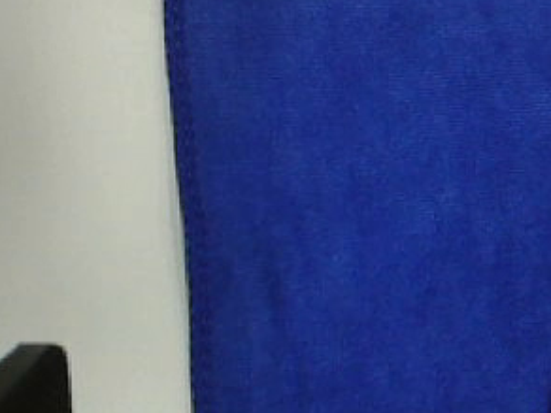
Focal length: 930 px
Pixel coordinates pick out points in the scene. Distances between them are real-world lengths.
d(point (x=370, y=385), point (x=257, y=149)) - 7.0 centimetres
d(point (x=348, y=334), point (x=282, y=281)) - 2.4 centimetres
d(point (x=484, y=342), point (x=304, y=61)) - 9.6 centimetres
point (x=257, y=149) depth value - 23.6 centimetres
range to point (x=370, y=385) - 25.0 centimetres
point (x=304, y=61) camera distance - 24.3 centimetres
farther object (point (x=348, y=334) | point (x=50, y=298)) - point (x=348, y=334)
